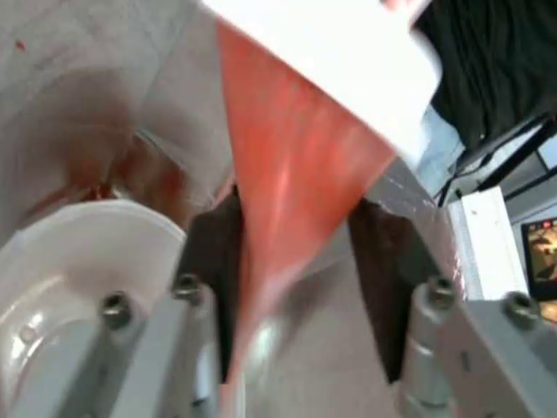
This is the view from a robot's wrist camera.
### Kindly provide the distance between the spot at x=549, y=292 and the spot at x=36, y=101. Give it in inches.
roughly 55.3 inches

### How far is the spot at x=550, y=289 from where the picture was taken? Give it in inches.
The spot at x=550, y=289 sits about 45.2 inches away.

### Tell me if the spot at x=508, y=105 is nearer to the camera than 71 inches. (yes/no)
yes

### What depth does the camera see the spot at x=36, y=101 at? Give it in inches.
The depth is 9.2 inches.

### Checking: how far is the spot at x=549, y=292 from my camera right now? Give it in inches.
45.1 inches or so.

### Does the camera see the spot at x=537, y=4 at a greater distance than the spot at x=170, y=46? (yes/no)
yes

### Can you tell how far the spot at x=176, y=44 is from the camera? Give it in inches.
I'd say 10.1 inches.

